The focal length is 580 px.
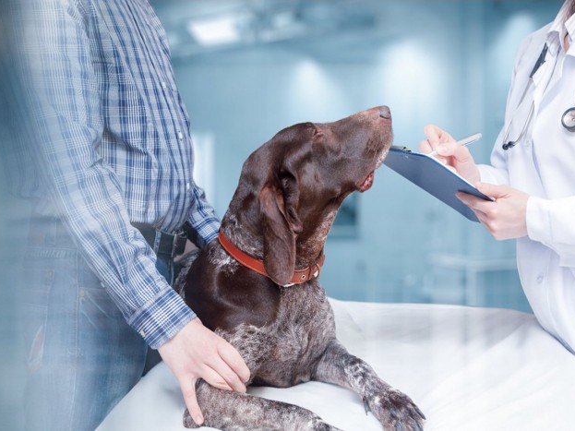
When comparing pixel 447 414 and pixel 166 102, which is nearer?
pixel 447 414

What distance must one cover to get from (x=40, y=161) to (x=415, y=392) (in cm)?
90

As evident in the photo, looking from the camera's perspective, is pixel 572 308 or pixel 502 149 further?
pixel 502 149

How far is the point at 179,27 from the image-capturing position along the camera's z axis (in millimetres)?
1685

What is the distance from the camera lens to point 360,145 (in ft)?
4.11

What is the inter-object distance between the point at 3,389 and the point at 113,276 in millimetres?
381

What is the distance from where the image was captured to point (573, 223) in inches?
44.2

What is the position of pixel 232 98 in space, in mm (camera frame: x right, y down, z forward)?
(-194, -411, 2023)

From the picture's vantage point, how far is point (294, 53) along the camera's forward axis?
2.04 meters

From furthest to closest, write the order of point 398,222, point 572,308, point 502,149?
point 398,222 → point 502,149 → point 572,308

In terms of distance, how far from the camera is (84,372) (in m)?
0.92

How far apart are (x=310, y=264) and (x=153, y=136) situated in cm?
46

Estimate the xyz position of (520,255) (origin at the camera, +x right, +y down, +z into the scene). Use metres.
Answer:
(0.55, 0.09, 1.38)

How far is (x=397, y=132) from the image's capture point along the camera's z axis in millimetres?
1936

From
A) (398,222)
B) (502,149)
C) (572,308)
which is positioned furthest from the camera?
(398,222)

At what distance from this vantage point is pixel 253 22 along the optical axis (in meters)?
1.86

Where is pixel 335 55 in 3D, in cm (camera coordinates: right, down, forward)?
(17, -57, 208)

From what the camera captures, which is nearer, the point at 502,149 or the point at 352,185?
the point at 352,185

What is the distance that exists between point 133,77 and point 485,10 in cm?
121

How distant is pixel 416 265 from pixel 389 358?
69cm

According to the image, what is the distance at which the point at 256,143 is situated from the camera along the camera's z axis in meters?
1.92

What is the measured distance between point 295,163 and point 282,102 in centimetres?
85

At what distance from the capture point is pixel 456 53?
6.74 feet
